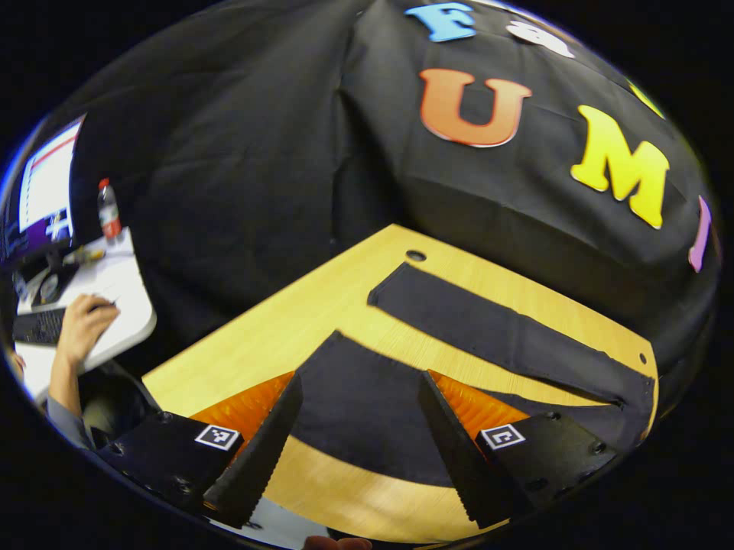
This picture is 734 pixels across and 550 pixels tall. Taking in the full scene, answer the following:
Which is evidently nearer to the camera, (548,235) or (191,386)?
(191,386)

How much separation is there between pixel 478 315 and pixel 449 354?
122mm

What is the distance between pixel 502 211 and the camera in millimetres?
560

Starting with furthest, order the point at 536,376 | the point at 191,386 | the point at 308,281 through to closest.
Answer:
the point at 308,281 → the point at 536,376 → the point at 191,386

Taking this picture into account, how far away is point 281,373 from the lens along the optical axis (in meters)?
0.258

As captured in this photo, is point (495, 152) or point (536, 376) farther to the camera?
point (495, 152)

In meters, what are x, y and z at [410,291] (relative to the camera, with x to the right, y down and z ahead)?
(0.078, 0.034, 0.438)

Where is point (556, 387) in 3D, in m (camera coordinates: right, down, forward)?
(0.310, 0.205, 0.268)

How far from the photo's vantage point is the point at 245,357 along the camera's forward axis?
10.52 inches

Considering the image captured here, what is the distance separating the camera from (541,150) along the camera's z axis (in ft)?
1.356

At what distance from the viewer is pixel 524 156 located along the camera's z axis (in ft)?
1.477

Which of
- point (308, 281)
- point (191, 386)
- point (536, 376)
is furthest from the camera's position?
point (308, 281)

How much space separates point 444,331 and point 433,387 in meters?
0.254

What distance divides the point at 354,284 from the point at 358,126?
0.560 meters

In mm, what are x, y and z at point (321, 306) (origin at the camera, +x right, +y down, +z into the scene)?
(-71, 56, 376)

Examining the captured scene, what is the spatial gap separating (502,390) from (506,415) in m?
0.252

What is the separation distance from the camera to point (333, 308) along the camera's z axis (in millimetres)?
376

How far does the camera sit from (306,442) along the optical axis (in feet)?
0.630

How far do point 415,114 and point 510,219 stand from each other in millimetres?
414

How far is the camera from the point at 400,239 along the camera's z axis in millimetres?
648

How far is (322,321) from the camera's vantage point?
346mm

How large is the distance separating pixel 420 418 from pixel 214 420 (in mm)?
235

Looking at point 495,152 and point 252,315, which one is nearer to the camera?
point 252,315
